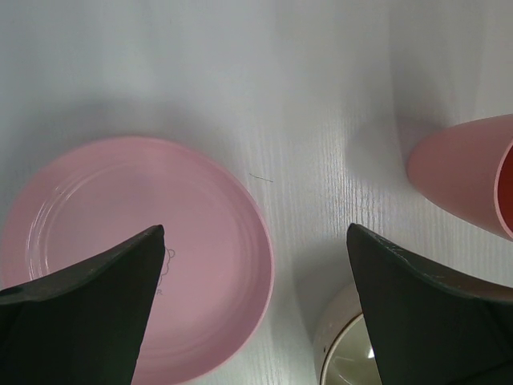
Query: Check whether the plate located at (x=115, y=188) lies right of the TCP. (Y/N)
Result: N
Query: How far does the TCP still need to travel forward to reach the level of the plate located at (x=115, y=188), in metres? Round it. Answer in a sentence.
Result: For the fingertips to be even with the plate located at (x=115, y=188), the arm must advance 0.08 metres.
